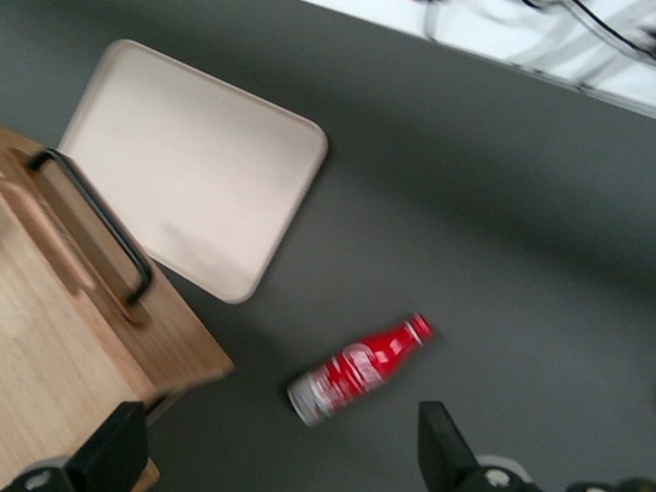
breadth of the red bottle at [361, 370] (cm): 5.7
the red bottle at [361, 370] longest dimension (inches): 7.5
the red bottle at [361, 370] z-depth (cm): 54.1
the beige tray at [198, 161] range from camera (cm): 64.9
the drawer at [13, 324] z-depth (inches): 16.1
